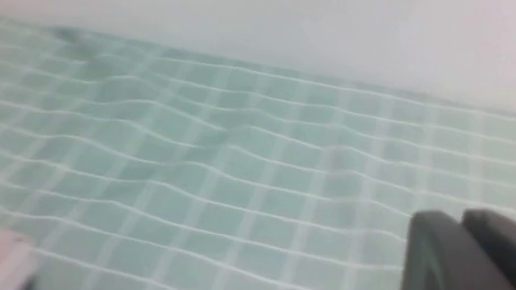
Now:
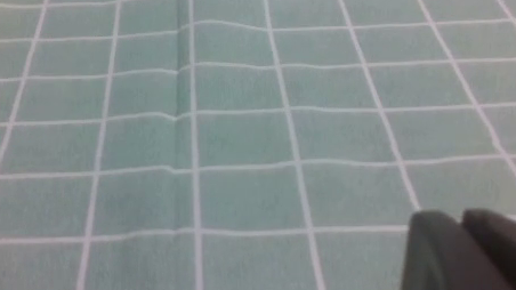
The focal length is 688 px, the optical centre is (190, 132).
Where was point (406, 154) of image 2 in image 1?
out of view
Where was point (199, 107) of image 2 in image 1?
out of view
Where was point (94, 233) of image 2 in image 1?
out of view
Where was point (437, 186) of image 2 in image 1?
out of view
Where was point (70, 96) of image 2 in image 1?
out of view
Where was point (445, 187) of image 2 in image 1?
out of view
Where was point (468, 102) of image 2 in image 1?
out of view
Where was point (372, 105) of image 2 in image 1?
out of view
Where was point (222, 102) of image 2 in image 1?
out of view
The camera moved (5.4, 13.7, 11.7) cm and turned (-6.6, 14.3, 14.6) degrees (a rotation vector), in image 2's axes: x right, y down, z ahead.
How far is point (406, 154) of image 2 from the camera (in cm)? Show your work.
Same point in image 1: out of view, so can't triangulate
Estimated depth ~ 32.7 cm
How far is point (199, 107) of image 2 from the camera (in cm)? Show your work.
Same point in image 1: out of view, so can't triangulate
Estimated depth ~ 35.9 cm
